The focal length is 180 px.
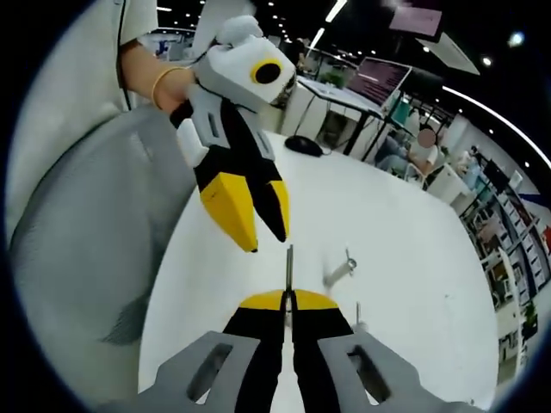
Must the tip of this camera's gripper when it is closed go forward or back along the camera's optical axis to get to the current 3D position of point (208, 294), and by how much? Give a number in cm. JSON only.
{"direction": "forward", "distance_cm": 5.9}

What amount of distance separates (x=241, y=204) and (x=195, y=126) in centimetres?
6.1

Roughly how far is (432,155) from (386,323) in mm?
2077

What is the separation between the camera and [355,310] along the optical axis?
0.221 m

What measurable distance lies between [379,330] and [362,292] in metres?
0.071

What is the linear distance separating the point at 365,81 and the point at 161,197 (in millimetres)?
840

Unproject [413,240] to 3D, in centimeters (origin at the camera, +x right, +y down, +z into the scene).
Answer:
(32.8, 7.7, 37.6)

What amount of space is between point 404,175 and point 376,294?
6.323ft

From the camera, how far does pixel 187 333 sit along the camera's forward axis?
14.4 centimetres

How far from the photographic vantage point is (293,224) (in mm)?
299

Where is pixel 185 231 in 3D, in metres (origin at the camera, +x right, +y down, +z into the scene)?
(-0.139, 0.031, 0.228)

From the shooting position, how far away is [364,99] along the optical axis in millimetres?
583

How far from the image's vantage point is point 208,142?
9.9cm

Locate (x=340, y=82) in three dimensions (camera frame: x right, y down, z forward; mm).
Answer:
(941, -2159, 2424)

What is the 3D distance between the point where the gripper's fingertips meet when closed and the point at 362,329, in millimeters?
95

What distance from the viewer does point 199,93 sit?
10.7 cm

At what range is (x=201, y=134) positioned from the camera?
98 millimetres

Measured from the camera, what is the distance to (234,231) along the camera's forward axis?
0.101 m

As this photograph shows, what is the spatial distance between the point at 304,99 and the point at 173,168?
1.857 metres

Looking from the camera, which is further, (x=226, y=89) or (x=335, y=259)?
(x=335, y=259)

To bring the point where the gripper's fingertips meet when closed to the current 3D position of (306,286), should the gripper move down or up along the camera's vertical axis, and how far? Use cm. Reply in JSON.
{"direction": "down", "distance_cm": 4.1}

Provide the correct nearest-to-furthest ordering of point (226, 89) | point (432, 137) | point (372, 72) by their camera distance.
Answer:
point (226, 89) → point (372, 72) → point (432, 137)

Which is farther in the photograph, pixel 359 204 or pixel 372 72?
pixel 372 72

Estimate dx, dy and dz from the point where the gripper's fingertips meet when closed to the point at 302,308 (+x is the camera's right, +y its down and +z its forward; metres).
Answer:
(0.005, -0.012, -0.043)

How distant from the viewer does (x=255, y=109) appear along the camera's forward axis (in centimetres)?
15.8

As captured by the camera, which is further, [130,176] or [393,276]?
[393,276]

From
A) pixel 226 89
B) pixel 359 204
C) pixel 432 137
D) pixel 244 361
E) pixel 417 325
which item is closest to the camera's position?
pixel 244 361
